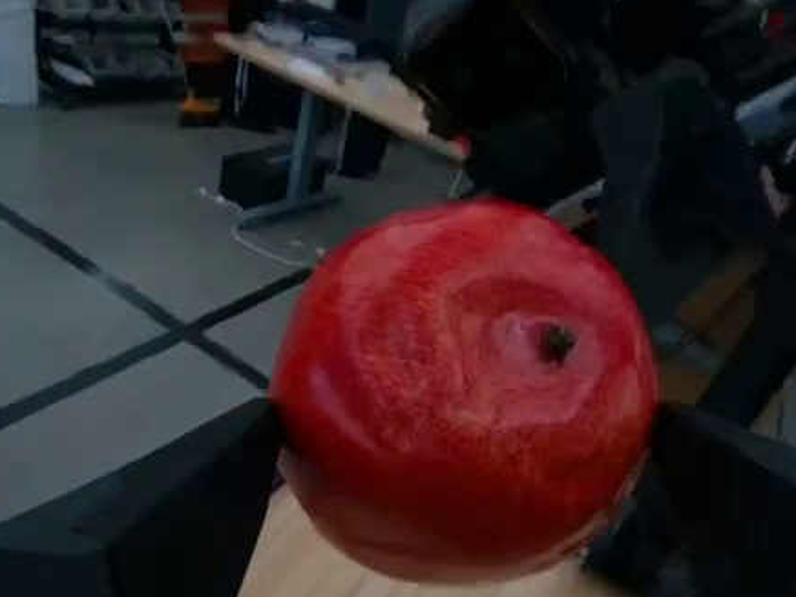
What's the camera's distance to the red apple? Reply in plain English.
I'd estimate 0.093 m.
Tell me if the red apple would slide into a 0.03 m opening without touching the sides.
No.
